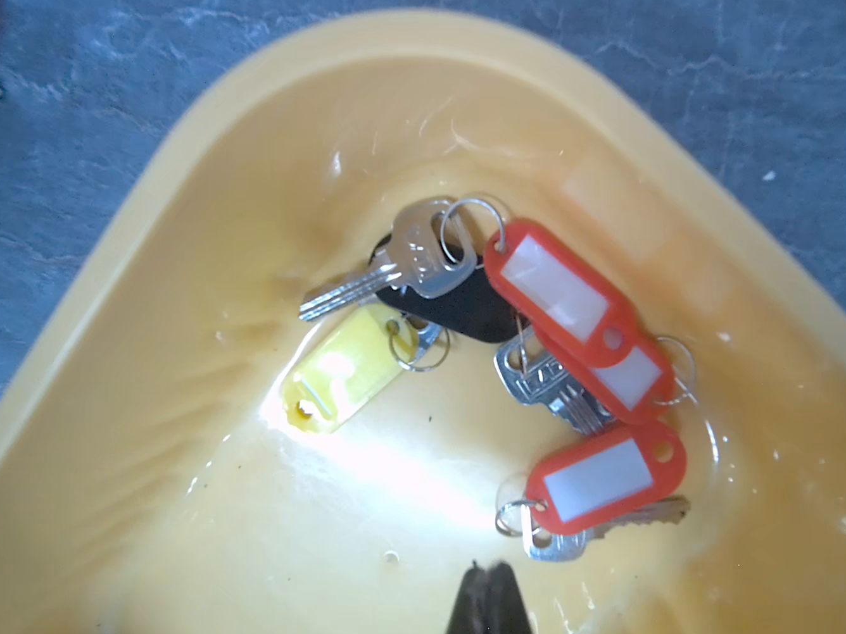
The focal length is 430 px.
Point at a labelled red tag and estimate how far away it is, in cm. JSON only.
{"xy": [636, 382], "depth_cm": 12.1}
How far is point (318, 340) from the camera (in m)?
0.131
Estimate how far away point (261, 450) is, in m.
0.139
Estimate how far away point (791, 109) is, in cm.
11.9
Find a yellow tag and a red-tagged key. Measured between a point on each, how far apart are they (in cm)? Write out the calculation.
Yellow tag: pixel (349, 366), depth ≈ 13.1 cm
Red-tagged key: pixel (624, 469), depth ≈ 12.5 cm
Gap across the image ≈ 8.7 cm
Depth gap = 13.1 - 12.5 = 0.6 cm
Straight-line distance = √(gap across the image² + depth gap²) = √(8.7² + 0.6²) = 8.7 cm
